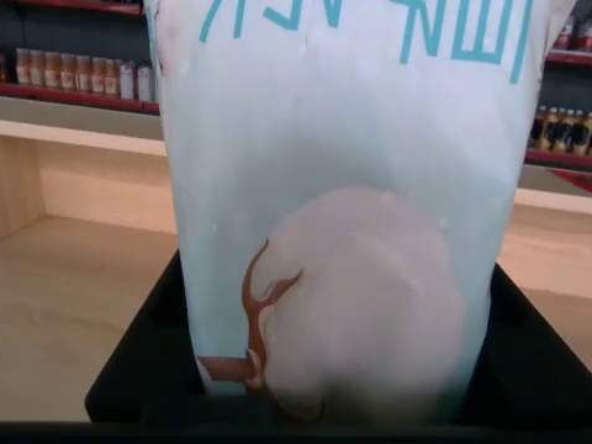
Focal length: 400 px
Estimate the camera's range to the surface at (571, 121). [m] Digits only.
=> 1.61
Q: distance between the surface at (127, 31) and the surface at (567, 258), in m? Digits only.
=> 2.10
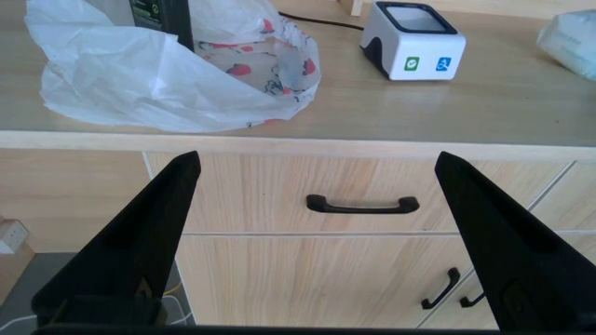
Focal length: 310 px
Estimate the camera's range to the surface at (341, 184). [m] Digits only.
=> 0.31
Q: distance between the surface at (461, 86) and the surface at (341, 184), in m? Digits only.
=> 0.22
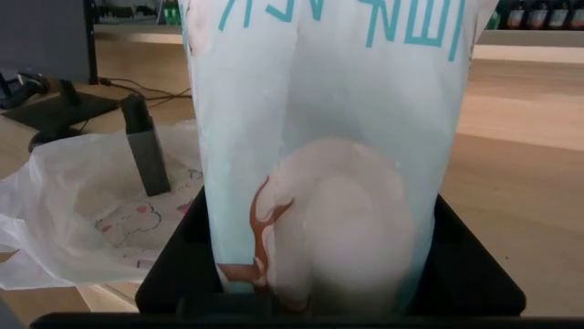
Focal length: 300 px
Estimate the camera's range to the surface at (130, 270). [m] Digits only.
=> 0.28
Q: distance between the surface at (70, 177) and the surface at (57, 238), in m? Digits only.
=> 0.08
